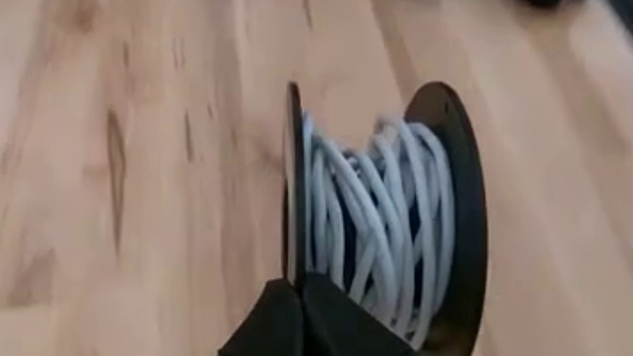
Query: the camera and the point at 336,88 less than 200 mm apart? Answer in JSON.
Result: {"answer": false}
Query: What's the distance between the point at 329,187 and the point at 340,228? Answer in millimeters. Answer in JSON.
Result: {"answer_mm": 10}
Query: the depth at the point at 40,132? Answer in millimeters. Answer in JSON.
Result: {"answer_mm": 310}
